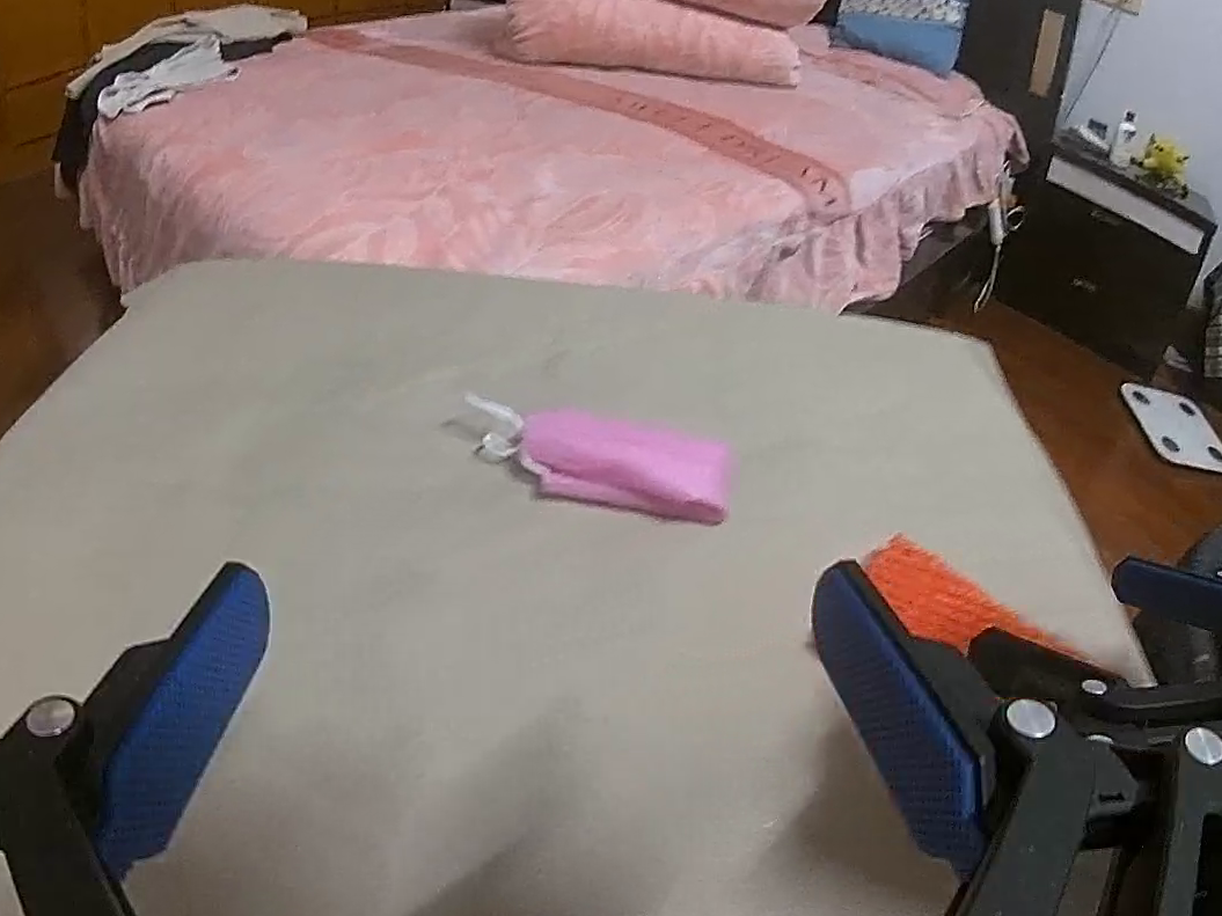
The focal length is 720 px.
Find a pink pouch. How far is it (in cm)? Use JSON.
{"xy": [584, 455], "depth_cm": 29.6}
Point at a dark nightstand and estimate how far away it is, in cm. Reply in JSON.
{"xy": [1105, 257], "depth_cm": 134.2}
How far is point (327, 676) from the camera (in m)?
0.225
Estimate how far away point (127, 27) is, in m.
2.282
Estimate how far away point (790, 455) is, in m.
0.333
